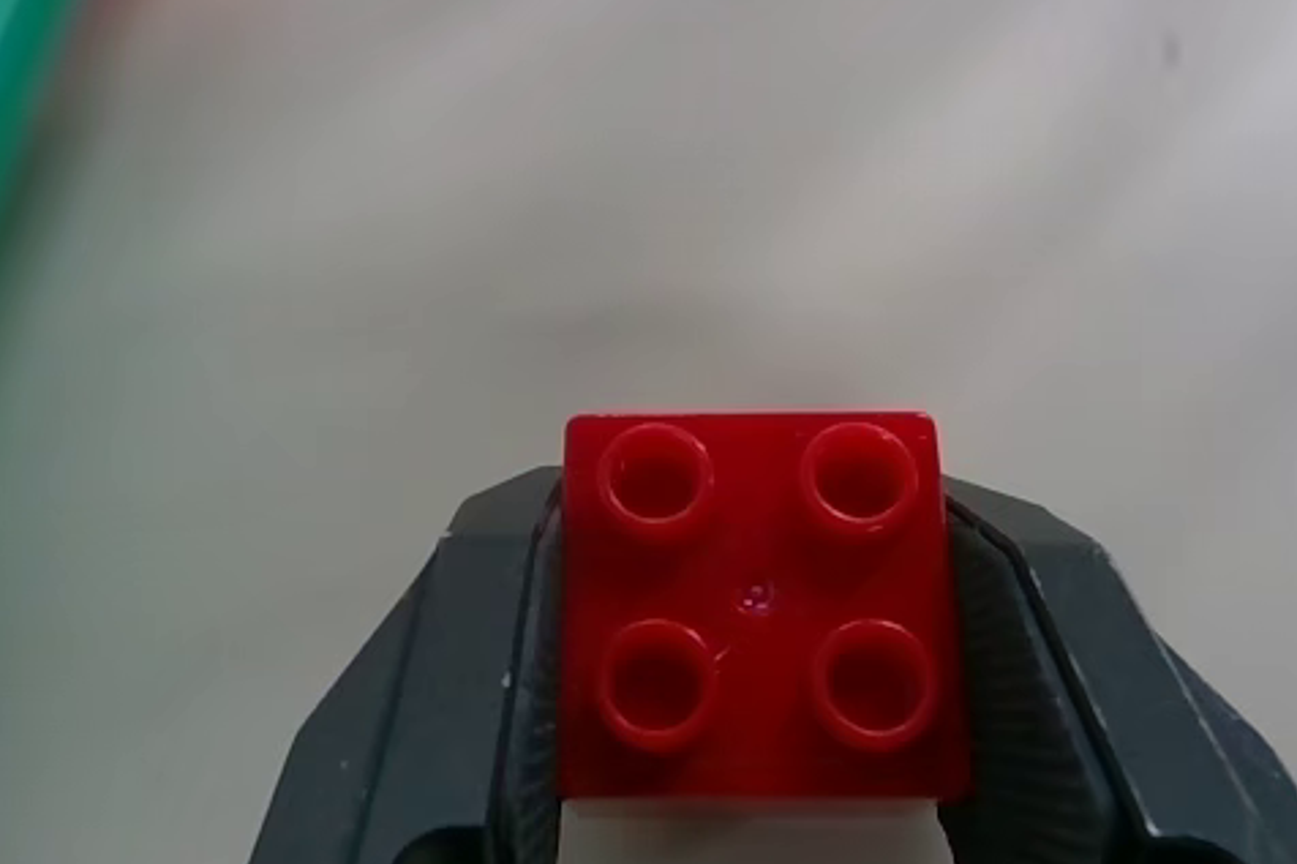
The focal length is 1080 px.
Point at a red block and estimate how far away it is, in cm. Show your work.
Location: (758, 584)
Edge pixels: (764, 415), (764, 797)
Size in pixels = 797 − 415 = 382 px
Physical size ≈ 2.9 cm
Depth = focal length × physical size ÷ size in pixels = 1080 × 2.9 ÷ 382 = 8.2 cm
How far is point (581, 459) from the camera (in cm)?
8.7
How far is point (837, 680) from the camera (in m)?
0.079
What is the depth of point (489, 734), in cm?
6.1
